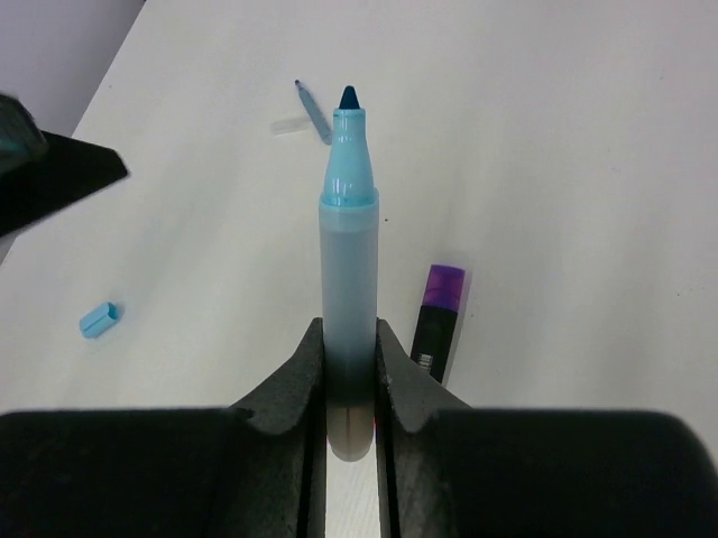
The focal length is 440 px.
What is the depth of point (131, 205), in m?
0.52
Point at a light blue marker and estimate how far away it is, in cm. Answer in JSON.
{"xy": [349, 235], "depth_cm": 9.9}
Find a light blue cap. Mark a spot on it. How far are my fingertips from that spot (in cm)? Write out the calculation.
Where the fingertips would meet: pixel (351, 331), depth ≈ 14.9 cm
Light blue cap: pixel (99, 319), depth ≈ 44.9 cm
Ahead = object depth - fingertip depth = 44.9 - 14.9 = 30.0 cm
Right of the fingertips ≈ -26.4 cm
Down from the fingertips ≈ 3.1 cm
Distance = √(ahead² + right² + down²) = √(30.0² + (-26.4)² + 3.1²) = 40.1 cm
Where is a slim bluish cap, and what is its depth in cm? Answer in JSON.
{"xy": [314, 112], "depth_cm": 44.6}
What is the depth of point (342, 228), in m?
0.10
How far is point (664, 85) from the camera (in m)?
0.32
